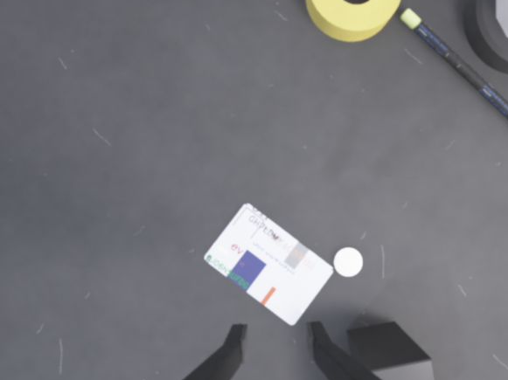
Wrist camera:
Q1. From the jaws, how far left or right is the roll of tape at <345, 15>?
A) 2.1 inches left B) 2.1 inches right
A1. B

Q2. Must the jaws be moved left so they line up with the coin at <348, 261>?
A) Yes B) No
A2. B

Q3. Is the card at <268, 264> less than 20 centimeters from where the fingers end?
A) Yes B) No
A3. A

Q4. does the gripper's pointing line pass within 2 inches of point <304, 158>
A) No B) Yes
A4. A

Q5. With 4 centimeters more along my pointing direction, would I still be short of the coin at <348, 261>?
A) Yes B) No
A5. A

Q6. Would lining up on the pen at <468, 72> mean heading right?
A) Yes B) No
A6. A

